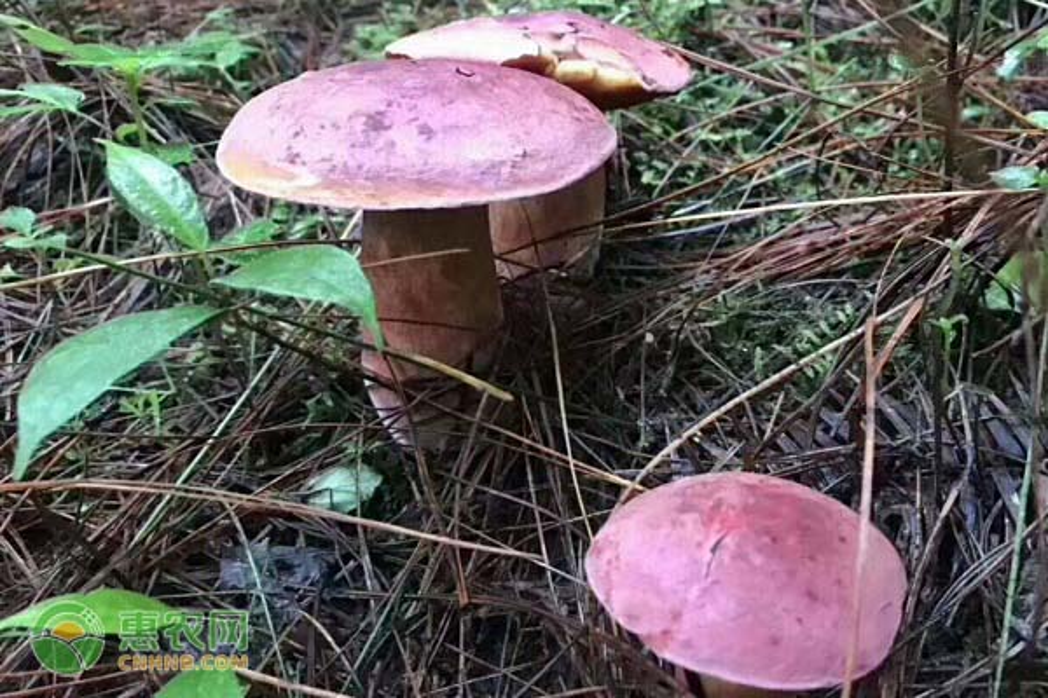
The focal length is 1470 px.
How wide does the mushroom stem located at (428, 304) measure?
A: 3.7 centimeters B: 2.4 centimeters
A: 3.7 centimeters
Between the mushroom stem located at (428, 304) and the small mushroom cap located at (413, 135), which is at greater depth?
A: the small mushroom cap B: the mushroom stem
B: the mushroom stem
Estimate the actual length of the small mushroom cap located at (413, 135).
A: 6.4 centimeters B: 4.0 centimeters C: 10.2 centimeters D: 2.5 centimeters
C: 10.2 centimeters
